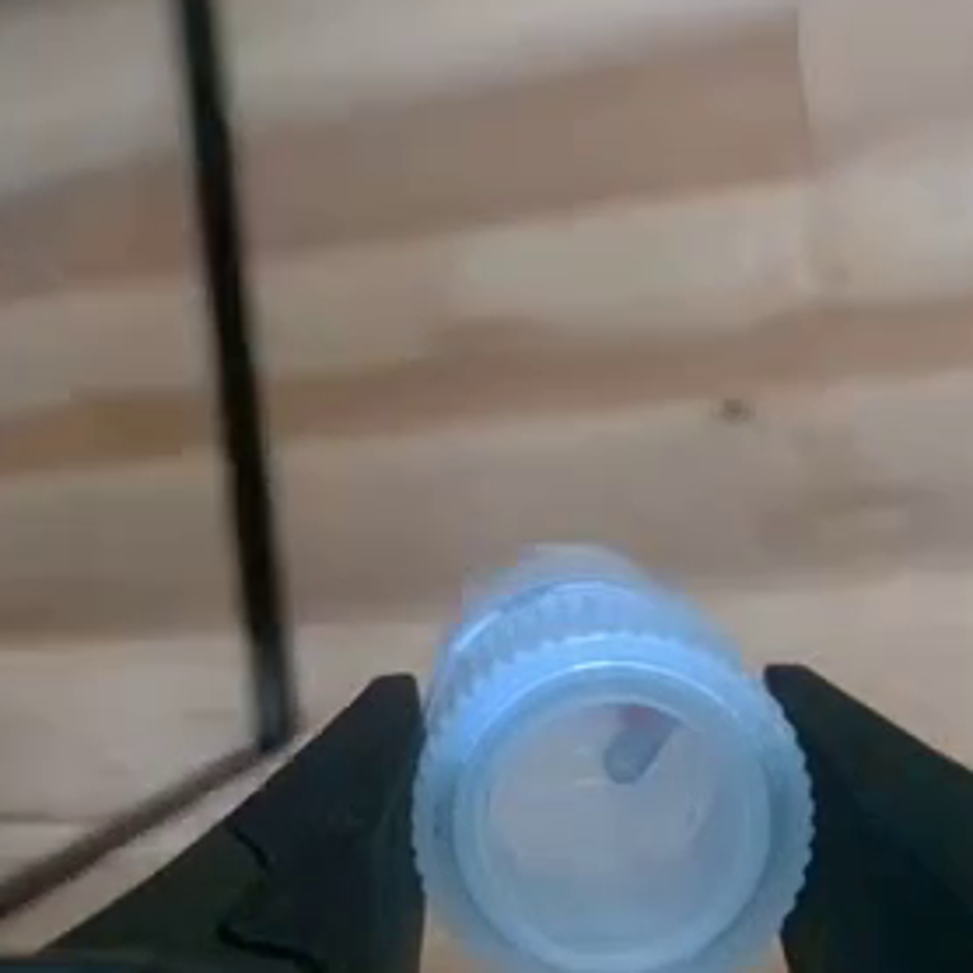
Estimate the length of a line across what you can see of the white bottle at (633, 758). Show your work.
Physical size: about 3.1 cm
Opposite edges: (447, 922), (739, 666)
Size in the image = sqrt((739 - 447)^2 + (922 - 666)^2) = 388 px
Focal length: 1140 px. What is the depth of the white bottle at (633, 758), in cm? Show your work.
Depth = focal length * physical size / size in the image = 1140 * 3.1 / 388 = 9.1 cm
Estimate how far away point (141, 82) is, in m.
0.285
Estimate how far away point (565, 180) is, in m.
0.260
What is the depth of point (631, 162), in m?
0.257
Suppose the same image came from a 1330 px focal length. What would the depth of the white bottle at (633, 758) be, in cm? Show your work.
Depth = focal length * physical size / size in the image = 1330 * 3.1 / 388 = 10.6 cm
